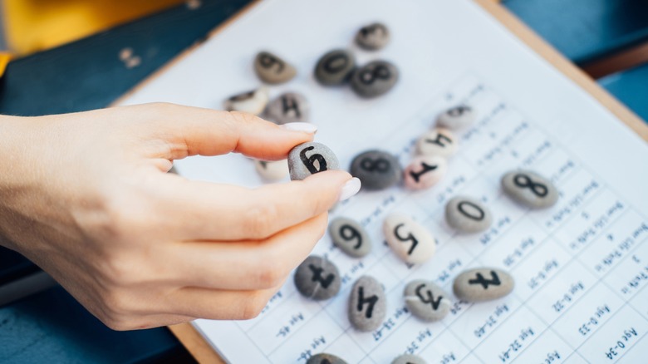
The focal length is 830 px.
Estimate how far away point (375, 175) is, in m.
0.41
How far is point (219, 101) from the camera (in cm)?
44.2
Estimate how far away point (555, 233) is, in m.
0.41
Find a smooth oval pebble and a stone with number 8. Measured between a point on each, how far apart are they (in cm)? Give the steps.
Smooth oval pebble: at (483, 284), depth ≈ 38.8 cm
Stone with number 8: at (530, 189), depth ≈ 40.8 cm
Difference across the image ≈ 5.2 cm
Depth difference = 40.8 − 38.8 = 2.0 cm
Total distance = √(difference across the image² + depth difference²) = √(5.2² + 2.0²) = 5.6 cm
